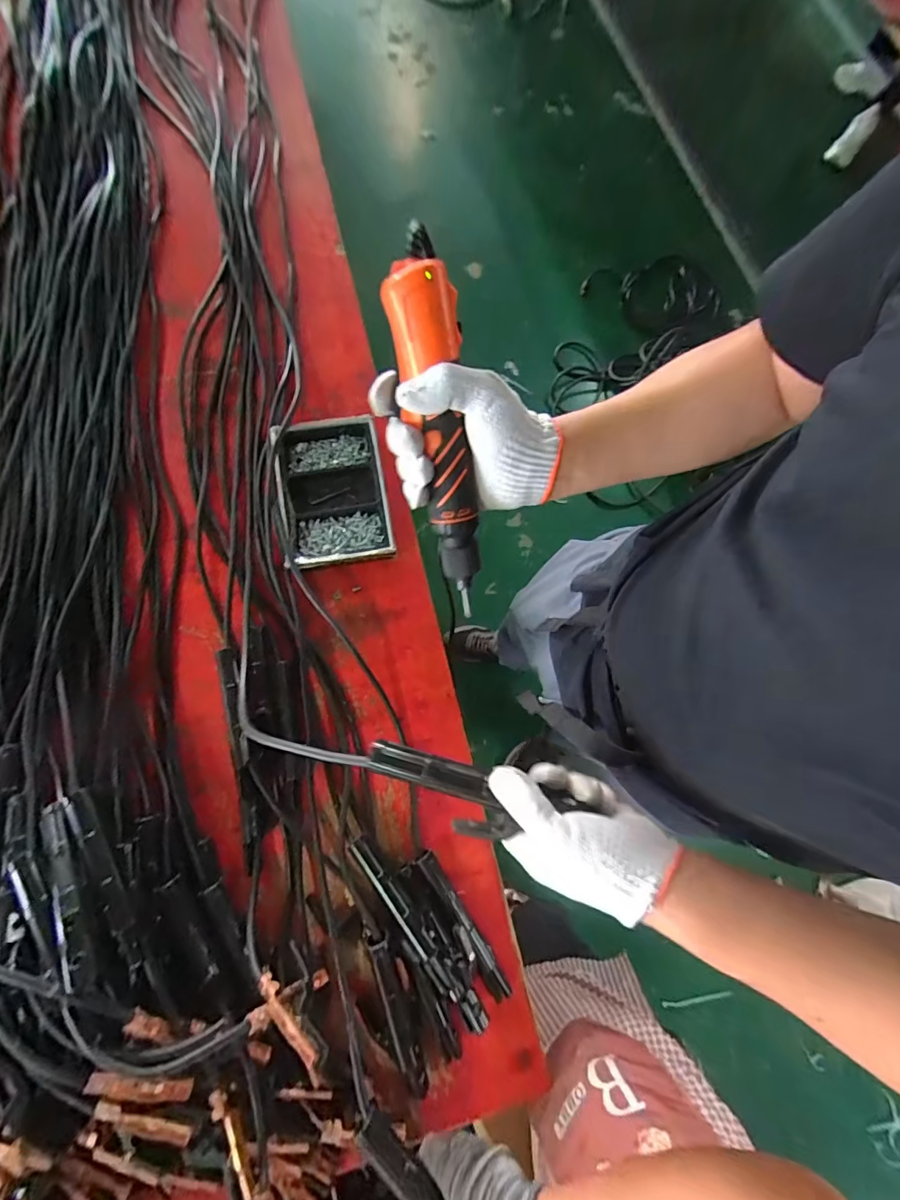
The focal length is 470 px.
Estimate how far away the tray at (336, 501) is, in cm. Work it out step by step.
Opposite edges: (320, 421), (347, 562)
Actual size across the line of sight ≈ 21.4 cm
Apparent size = √((347 − 320)² + (562 − 421)²) = 144 px
Distance = focal length × actual size ÷ apparent size = 470 × 21.4 ÷ 144 = 69.8 cm
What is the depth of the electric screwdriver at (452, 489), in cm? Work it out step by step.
Opposite edges: (413, 221), (465, 618)
Actual size across the line of sight ≈ 31.0 cm
Apparent size = √((465 − 413)² + (618 − 221)²) = 400 px
Distance = focal length × actual size ÷ apparent size = 470 × 31.0 ÷ 400 = 36.4 cm
